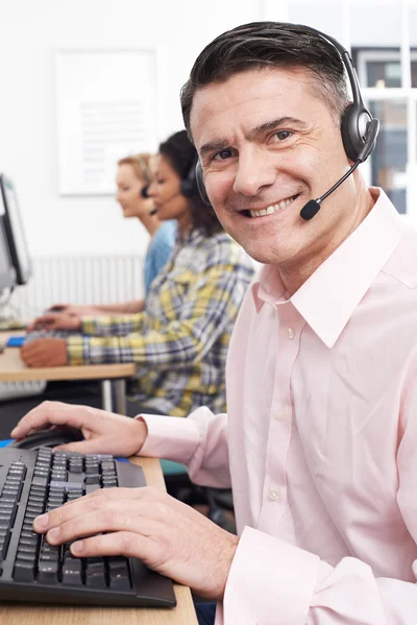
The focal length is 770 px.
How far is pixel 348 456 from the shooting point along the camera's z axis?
2.87ft

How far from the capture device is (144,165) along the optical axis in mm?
3412

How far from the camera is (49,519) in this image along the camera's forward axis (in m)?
0.73

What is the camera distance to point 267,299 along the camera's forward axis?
109 centimetres

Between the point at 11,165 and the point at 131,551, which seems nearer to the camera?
the point at 131,551

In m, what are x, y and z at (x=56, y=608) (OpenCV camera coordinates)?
(-0.13, 0.25, 0.66)

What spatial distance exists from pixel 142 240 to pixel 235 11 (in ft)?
5.94

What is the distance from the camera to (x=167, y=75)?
5.60 metres

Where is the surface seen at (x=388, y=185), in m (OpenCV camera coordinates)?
(1.35, -0.95, 5.77)

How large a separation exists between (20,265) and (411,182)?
3.84m

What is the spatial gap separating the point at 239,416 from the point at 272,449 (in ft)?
0.50

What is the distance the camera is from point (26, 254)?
2984 millimetres

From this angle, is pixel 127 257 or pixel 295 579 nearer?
pixel 295 579

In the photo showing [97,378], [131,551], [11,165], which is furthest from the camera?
[11,165]

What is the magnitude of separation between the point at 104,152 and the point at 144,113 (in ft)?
1.35

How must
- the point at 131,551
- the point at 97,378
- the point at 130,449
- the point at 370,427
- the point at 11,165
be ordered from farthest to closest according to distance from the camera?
1. the point at 11,165
2. the point at 97,378
3. the point at 130,449
4. the point at 370,427
5. the point at 131,551

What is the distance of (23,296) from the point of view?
5.58 meters

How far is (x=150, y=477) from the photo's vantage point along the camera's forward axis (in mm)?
1069

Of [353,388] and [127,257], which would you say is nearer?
[353,388]

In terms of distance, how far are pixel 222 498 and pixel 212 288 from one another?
2.68 ft

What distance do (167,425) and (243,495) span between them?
167mm

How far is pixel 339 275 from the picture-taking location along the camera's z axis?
37.0 inches

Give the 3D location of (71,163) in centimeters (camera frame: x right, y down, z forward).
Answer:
(-99, -108, 557)
